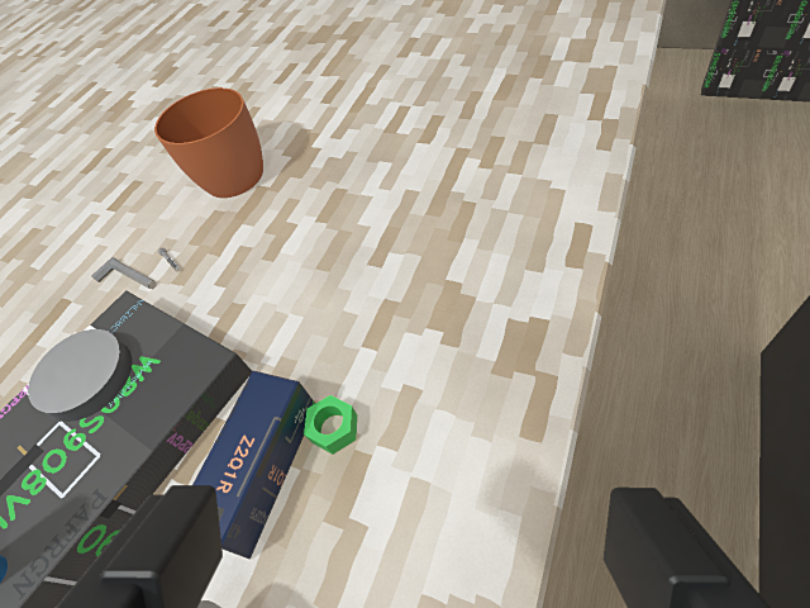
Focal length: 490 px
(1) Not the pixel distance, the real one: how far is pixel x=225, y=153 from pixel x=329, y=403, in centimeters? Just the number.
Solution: 16
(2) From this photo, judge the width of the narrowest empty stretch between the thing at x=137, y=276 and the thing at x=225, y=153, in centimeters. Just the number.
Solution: 6
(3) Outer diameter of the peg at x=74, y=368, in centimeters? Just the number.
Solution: 4
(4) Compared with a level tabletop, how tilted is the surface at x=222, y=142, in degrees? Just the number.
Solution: 89
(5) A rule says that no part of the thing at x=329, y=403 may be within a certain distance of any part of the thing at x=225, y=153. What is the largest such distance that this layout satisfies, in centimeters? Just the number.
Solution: 16
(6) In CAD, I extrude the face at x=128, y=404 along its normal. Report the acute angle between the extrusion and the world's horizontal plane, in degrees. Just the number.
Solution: 90
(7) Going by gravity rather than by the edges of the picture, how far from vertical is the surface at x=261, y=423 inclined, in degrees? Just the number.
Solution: 90
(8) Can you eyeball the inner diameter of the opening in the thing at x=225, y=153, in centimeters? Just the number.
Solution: 5
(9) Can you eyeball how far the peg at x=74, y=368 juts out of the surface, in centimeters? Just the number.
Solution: 1
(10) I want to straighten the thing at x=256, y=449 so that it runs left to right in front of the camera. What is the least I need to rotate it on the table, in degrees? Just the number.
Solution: 72
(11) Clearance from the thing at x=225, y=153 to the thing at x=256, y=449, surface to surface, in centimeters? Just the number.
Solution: 14
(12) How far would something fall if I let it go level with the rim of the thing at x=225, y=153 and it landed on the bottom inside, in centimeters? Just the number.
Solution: 4
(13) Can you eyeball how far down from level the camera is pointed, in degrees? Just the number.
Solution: 54
